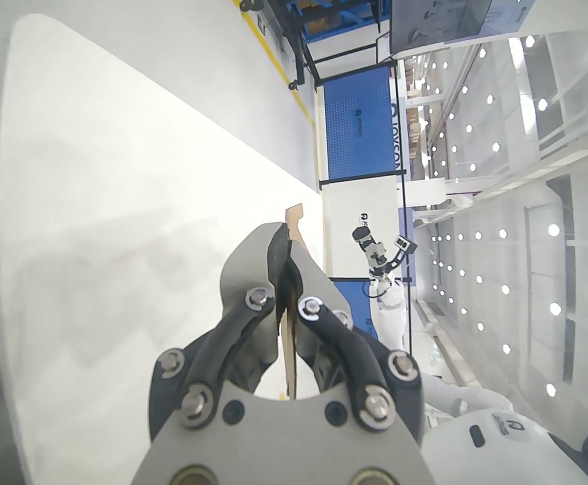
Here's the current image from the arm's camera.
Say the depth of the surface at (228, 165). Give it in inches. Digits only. 15.9
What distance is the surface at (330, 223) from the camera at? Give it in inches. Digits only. 143.4
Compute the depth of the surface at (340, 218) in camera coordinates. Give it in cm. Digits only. 358.1
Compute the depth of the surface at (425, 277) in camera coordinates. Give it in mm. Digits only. 6996
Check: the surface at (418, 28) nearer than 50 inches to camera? no
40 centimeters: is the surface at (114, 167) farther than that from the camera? no
